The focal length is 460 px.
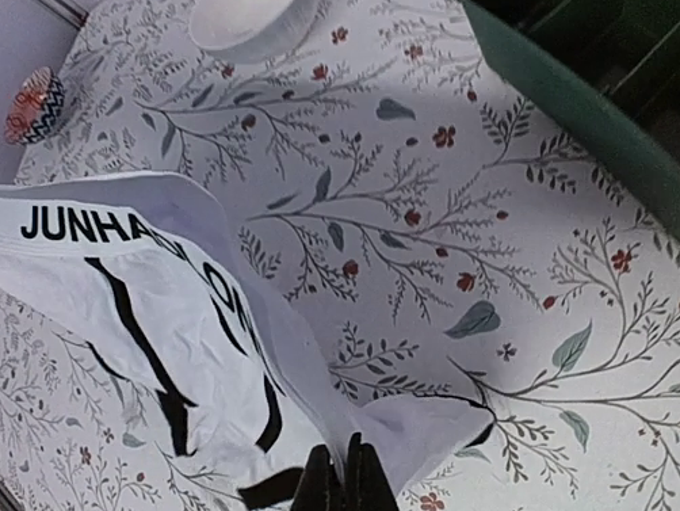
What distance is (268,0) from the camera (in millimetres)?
373

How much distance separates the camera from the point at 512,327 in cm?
25.6

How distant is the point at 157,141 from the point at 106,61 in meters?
0.22

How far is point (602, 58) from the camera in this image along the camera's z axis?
0.26 m

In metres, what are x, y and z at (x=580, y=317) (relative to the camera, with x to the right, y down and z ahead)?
(0.138, 0.037, 0.241)

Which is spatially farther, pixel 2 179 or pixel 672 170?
pixel 2 179

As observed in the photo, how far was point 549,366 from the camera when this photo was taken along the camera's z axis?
24.2 cm

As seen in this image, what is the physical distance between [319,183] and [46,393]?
0.38 metres

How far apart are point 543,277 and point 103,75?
56.0 cm

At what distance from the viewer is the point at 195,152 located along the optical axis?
399 millimetres

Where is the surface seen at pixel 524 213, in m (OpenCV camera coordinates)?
(0.113, -0.025, 0.268)

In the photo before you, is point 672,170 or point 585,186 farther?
point 585,186

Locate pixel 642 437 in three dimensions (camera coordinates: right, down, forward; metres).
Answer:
(0.169, 0.105, 0.208)

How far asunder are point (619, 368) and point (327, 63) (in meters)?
0.31

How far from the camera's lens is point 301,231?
33.1cm

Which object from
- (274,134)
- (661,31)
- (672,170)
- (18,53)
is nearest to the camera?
(672,170)

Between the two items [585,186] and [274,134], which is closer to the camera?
[585,186]

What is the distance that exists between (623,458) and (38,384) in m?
0.54

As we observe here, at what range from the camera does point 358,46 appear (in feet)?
1.15

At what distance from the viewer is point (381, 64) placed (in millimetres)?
338

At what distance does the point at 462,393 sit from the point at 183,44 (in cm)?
44.4

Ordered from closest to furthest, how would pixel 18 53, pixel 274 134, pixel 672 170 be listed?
pixel 672 170
pixel 274 134
pixel 18 53

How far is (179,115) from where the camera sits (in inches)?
16.63
